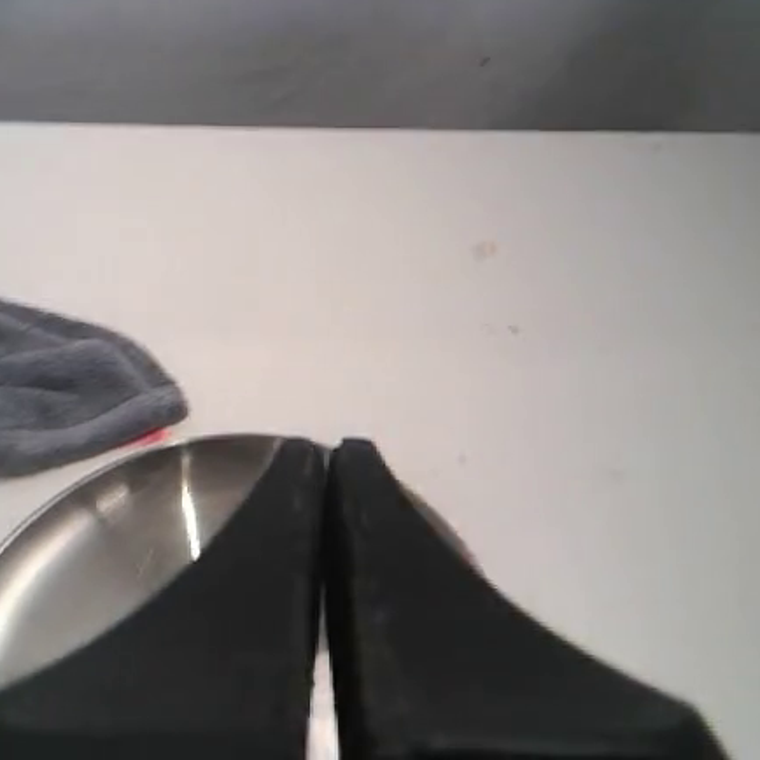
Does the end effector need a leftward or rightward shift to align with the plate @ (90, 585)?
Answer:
Left.
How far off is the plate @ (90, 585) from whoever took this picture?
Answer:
16.5in.
